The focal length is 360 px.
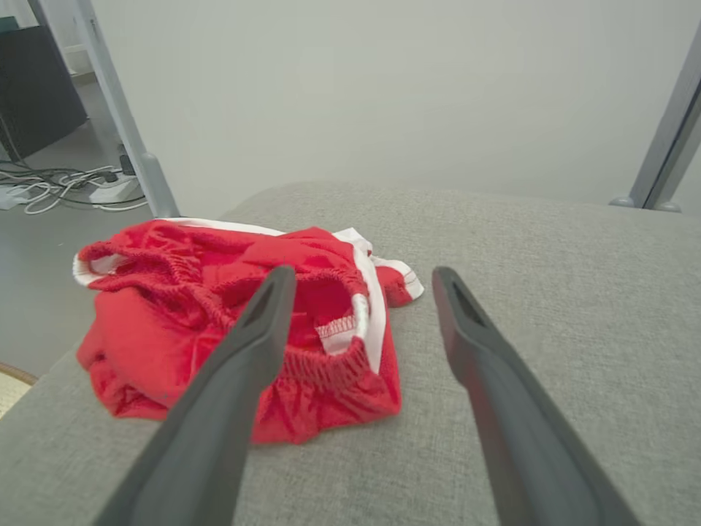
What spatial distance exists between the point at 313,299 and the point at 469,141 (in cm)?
51.8

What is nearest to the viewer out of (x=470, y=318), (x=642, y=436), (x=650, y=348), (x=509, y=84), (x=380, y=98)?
(x=470, y=318)

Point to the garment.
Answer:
(187,321)

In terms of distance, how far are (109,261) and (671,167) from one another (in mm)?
726

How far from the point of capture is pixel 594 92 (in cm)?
48.4

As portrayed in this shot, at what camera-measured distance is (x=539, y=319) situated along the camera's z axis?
21.0cm

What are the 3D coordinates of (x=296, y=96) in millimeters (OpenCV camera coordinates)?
(-100, -309, 658)

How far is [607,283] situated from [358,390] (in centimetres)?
19.0

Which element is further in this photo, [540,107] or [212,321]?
[540,107]

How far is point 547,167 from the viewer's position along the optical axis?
57.2 centimetres

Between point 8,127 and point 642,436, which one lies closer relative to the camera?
point 642,436

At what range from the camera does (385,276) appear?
22.1 cm

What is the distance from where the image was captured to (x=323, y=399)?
0.159 m

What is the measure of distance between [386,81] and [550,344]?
52.7cm

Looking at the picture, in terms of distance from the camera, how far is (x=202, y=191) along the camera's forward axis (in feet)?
2.966

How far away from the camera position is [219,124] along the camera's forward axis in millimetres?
761

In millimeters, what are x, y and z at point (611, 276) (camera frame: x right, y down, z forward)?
(180, 9, 233)

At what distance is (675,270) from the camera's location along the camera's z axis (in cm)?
23.3
